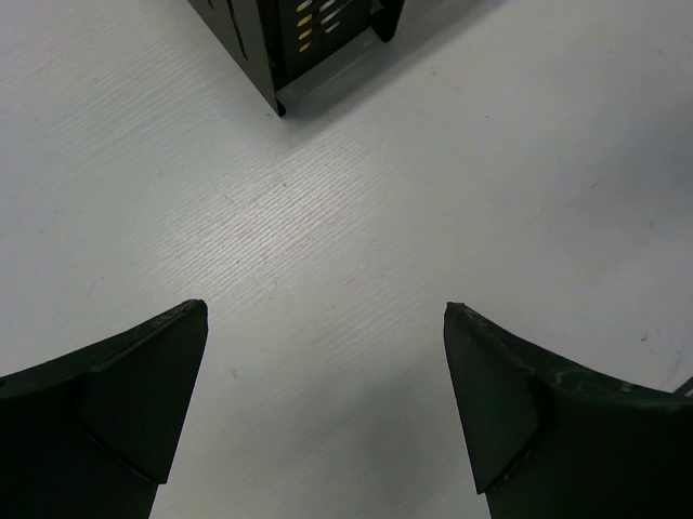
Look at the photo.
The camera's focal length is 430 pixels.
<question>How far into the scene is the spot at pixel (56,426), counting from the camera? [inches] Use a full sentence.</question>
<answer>Judging by eye, the spot at pixel (56,426) is 2.9 inches from the camera.</answer>
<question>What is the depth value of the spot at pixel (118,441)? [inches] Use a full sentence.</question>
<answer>From the viewpoint of this photo, the spot at pixel (118,441) is 3.6 inches away.</answer>
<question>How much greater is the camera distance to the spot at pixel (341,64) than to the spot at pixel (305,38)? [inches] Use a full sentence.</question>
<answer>How much farther the spot at pixel (341,64) is than the spot at pixel (305,38) from the camera: 2.1 inches.</answer>
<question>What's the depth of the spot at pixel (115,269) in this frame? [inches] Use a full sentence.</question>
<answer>The camera is separated from the spot at pixel (115,269) by 11.7 inches.</answer>
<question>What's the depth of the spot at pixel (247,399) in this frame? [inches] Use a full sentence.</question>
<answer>From the lens, the spot at pixel (247,399) is about 11.6 inches away.</answer>
